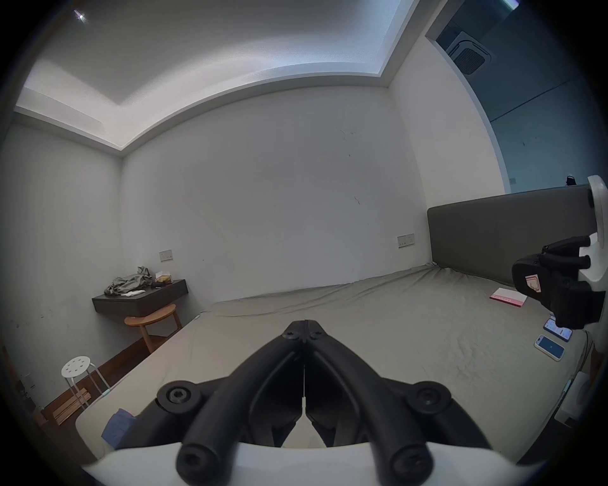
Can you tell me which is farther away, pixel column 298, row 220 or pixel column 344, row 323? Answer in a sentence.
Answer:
Of pixel column 298, row 220 and pixel column 344, row 323, the one with the larger depth is pixel column 298, row 220.
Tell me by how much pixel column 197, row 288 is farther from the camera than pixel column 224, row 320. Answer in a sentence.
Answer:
The range offset of pixel column 197, row 288 beyond pixel column 224, row 320 is 0.40 meters.
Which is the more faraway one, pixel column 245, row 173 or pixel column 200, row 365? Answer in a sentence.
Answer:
Comparing how far pixel column 245, row 173 and pixel column 200, row 365 are from the camera, the farther is pixel column 245, row 173.
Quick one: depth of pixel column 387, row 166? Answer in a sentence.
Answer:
Measured from the camera, pixel column 387, row 166 is 1.37 meters away.
